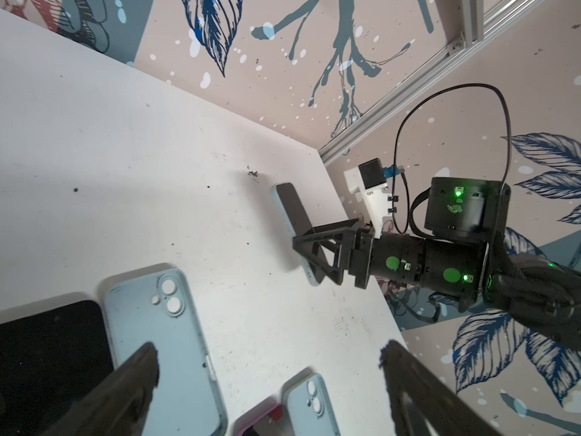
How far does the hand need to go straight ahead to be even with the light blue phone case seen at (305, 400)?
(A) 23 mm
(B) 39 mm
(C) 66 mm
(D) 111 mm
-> D
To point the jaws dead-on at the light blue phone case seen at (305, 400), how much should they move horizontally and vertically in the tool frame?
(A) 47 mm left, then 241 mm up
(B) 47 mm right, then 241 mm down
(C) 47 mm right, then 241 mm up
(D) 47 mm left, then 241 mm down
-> B
